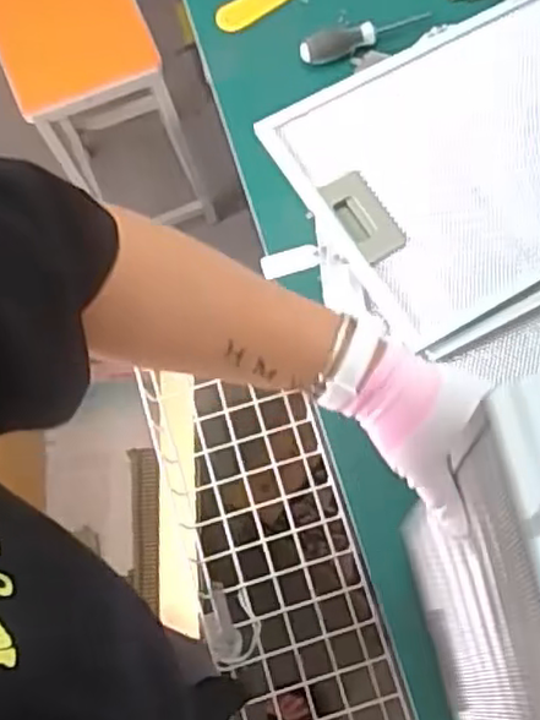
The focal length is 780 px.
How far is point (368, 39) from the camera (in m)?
0.875
